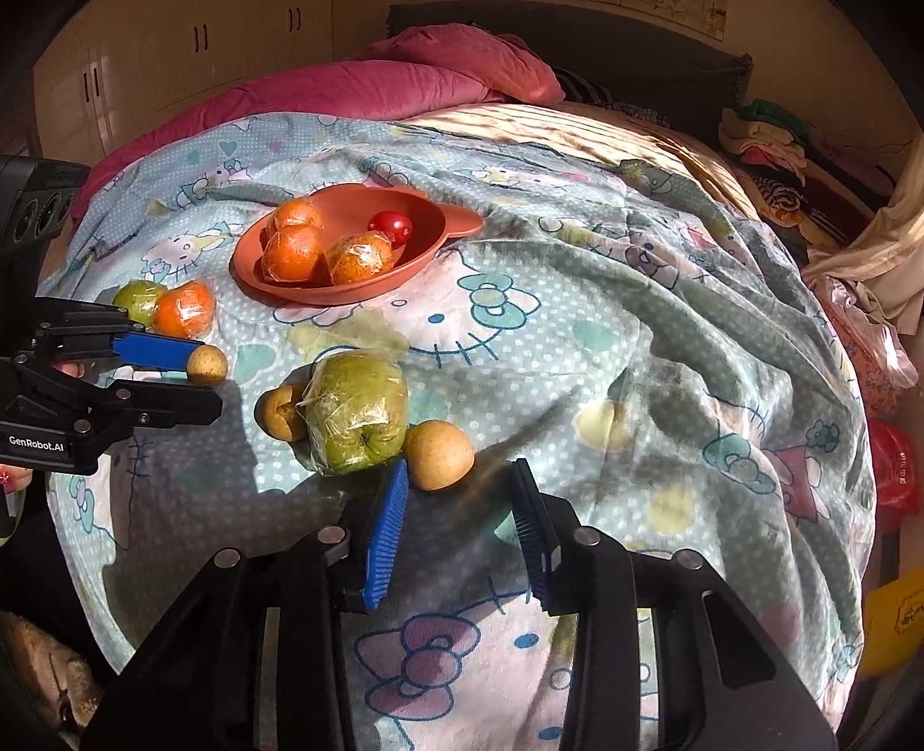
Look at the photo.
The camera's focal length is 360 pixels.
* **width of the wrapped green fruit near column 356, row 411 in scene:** 38 mm
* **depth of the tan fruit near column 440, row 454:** 119 mm
